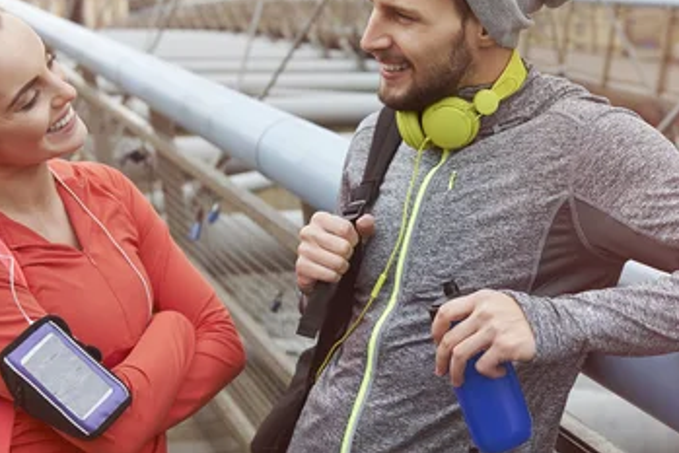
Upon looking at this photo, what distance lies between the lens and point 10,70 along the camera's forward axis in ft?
5.40

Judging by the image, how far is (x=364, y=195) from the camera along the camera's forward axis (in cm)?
157

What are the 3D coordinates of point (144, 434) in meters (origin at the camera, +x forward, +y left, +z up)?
(1.66, 0.24, -0.26)

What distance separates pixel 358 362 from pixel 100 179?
529 mm

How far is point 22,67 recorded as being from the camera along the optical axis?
5.43ft

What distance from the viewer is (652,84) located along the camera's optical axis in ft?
39.8

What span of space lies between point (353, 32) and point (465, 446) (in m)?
12.5

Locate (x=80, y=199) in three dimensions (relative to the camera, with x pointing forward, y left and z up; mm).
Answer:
(1791, 344, 36)

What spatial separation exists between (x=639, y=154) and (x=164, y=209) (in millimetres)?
3146

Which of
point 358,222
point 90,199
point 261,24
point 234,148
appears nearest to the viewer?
point 358,222

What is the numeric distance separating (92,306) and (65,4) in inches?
508

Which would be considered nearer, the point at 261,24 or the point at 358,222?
the point at 358,222

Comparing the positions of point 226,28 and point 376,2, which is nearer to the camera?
point 376,2

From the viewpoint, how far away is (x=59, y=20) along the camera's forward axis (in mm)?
6401

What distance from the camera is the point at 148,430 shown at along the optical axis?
1.66 metres

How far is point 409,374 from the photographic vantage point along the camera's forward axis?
1.48 meters

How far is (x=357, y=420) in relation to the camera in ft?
4.96

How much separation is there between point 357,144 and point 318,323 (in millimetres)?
278

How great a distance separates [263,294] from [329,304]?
81.5 inches

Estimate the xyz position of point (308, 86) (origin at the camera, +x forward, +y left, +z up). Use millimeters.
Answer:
(11485, 265, 1205)

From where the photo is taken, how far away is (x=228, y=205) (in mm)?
3138

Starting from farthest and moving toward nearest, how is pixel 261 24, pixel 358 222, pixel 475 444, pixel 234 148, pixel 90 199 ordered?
1. pixel 261 24
2. pixel 234 148
3. pixel 90 199
4. pixel 358 222
5. pixel 475 444

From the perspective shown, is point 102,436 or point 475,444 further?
point 102,436
